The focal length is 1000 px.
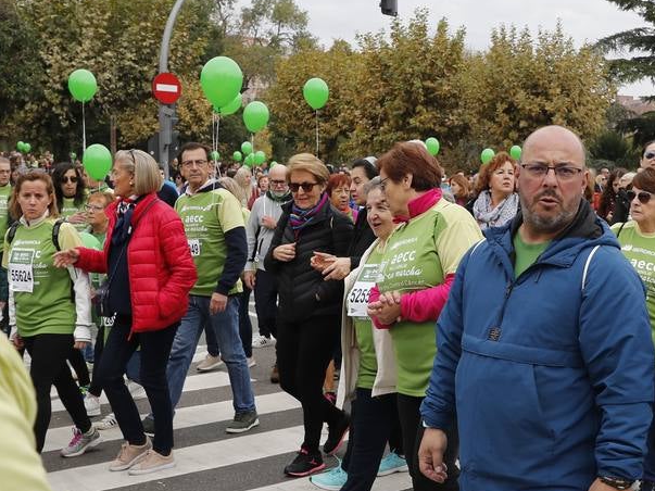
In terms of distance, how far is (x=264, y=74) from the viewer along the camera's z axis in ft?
252

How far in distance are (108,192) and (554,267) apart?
663cm

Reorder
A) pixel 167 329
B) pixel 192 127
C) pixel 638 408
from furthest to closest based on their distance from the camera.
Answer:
pixel 192 127
pixel 167 329
pixel 638 408

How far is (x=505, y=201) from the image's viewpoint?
1048cm

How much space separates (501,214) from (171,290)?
207 inches

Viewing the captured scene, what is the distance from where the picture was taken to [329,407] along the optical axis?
21.7ft

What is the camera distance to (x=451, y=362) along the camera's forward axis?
3.54 meters

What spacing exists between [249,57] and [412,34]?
41771mm

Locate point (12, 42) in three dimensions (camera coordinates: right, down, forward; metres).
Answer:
(-8.92, -5.80, 30.56)

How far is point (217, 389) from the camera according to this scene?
9305 millimetres

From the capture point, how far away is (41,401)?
692cm

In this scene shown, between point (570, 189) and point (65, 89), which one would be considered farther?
point (65, 89)

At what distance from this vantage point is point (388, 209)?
17.7ft

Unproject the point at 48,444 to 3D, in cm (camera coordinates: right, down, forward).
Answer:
(-198, 144, 750)

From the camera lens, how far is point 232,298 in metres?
8.73

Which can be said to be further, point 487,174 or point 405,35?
point 405,35

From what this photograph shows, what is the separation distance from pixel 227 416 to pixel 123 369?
1797 mm

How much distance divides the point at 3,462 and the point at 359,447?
4.40 m

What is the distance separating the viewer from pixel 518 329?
3060 millimetres

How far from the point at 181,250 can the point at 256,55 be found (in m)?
72.0

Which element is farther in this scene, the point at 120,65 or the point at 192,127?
the point at 192,127

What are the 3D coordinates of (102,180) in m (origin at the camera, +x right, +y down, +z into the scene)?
(-2.86, -0.82, 13.50)

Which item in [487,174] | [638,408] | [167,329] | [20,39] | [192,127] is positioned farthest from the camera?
[192,127]
